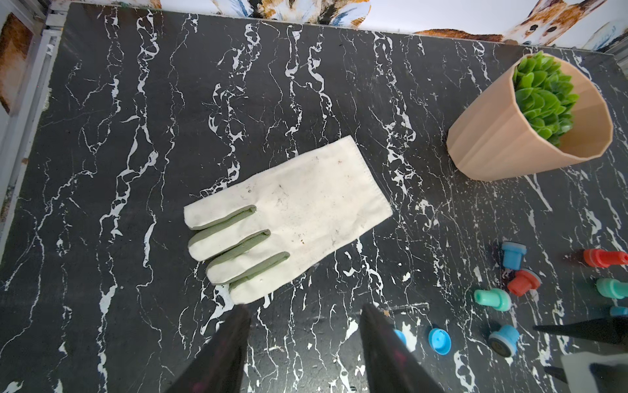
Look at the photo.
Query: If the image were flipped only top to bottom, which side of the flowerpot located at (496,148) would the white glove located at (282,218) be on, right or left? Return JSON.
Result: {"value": "left"}
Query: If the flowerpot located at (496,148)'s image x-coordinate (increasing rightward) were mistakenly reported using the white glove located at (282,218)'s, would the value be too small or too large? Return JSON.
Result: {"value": "too small"}
